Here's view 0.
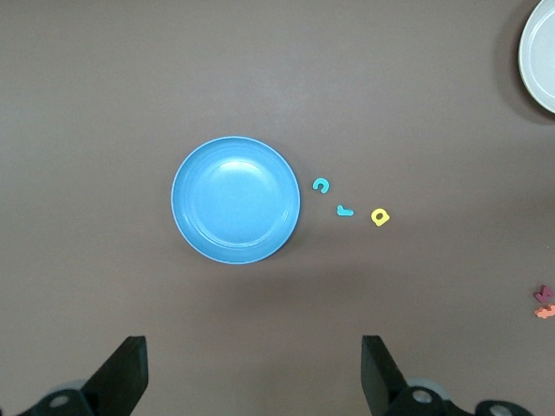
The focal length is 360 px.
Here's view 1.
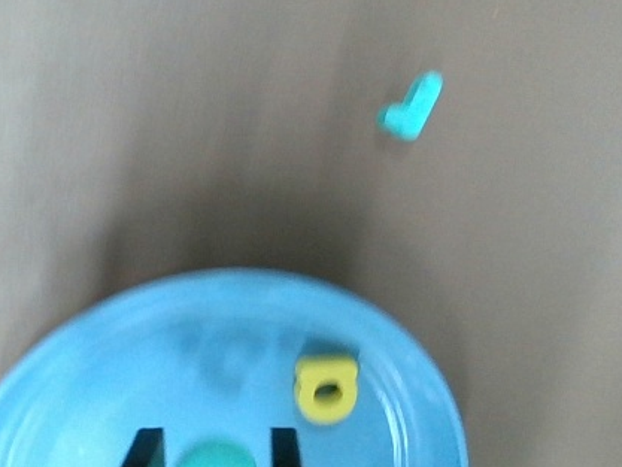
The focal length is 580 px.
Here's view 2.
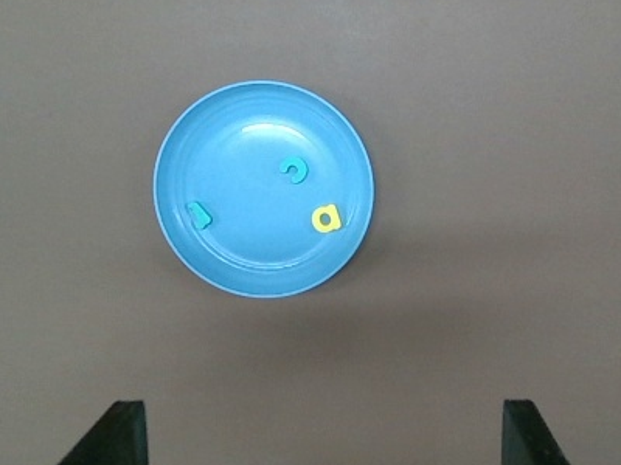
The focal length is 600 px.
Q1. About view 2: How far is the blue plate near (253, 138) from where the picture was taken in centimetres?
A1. 55.8 cm

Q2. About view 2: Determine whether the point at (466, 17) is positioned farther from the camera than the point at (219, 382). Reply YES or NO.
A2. NO

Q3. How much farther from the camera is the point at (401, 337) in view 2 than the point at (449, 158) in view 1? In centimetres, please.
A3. 35.0 cm

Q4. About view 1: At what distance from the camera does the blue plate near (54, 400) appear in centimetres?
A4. 19.9 cm

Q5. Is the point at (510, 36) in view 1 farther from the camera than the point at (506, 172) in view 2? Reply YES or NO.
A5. NO

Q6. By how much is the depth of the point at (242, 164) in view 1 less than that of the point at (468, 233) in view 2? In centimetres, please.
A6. 35.0 cm

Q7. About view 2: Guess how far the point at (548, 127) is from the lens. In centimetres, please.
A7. 53.8 cm

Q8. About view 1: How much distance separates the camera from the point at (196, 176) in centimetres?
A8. 21.0 cm

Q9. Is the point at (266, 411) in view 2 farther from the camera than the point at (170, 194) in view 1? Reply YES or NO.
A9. YES

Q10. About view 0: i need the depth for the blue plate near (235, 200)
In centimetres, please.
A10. 57.7 cm

